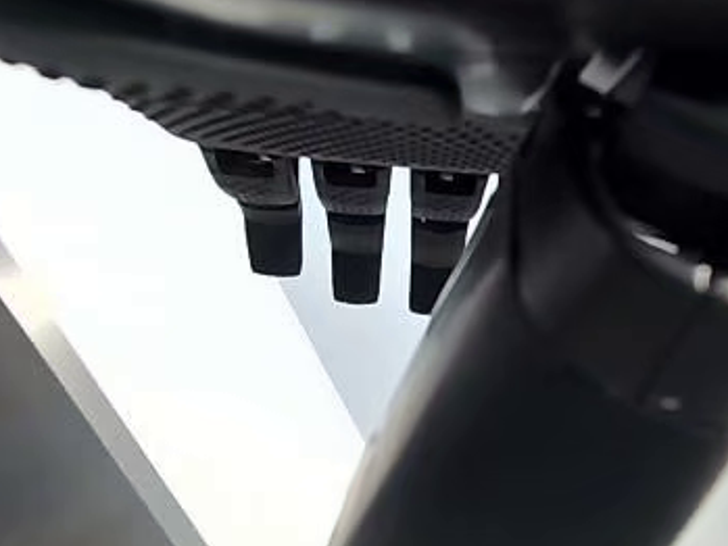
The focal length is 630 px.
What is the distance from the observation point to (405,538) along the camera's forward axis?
7.1cm

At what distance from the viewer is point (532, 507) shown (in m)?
0.064

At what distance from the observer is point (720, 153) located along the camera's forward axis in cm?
5.1

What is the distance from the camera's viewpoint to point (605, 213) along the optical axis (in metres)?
0.053

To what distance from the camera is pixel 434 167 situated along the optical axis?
3.47 inches

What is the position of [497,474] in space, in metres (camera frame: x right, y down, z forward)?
(0.014, 0.021, 0.063)

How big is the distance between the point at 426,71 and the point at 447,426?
0.113 ft

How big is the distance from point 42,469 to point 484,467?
9.48 inches

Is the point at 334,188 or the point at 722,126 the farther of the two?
the point at 334,188

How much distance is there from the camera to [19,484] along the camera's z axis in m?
0.247

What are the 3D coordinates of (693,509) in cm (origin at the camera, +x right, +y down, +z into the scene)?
(3.6, 2.6, 6.3)

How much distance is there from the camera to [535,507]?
64 millimetres

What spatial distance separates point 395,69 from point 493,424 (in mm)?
35

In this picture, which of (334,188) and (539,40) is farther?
(334,188)

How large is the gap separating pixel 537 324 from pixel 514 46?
24mm

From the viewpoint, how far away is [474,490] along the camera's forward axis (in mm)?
65

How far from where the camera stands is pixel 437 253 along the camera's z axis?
0.539ft

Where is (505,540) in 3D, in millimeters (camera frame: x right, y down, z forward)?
(15, 30, 67)

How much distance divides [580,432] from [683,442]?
10 millimetres

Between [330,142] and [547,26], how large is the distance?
38 millimetres

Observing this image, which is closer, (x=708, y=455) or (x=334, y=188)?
(x=708, y=455)
